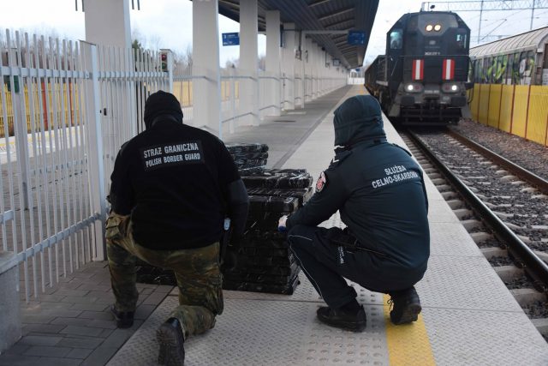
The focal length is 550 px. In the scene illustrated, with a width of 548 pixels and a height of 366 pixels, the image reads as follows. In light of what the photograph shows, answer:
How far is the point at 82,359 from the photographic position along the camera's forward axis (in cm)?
332

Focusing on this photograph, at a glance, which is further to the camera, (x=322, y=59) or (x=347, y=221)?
(x=322, y=59)

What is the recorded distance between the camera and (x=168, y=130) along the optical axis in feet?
10.8

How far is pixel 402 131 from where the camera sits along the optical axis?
1983 centimetres

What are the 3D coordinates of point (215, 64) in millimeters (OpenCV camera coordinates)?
(-1597, -3217, 14875)

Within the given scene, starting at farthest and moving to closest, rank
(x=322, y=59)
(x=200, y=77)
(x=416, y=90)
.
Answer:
(x=322, y=59) > (x=416, y=90) > (x=200, y=77)

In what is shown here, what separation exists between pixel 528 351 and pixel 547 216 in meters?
4.93

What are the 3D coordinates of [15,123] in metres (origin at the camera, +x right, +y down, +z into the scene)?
(-1.83, -0.42, 3.87)

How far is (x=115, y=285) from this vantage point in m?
3.70

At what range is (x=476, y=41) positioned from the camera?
4850 cm

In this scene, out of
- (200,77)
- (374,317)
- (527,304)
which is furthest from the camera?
(200,77)

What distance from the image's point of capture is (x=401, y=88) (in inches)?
675

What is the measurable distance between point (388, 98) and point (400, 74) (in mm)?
1525

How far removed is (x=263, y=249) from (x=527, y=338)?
1914 mm

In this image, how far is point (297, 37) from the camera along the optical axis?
3212 centimetres

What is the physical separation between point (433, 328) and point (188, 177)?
1968 millimetres

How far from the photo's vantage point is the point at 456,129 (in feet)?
65.9

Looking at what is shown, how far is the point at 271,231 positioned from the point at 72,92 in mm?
2039

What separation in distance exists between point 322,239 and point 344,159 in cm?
56

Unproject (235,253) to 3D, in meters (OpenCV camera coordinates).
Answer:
(-0.27, 0.48, 3.77)

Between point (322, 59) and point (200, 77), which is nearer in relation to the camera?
point (200, 77)

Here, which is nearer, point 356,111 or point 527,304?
point 356,111

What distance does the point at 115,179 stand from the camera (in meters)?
3.38
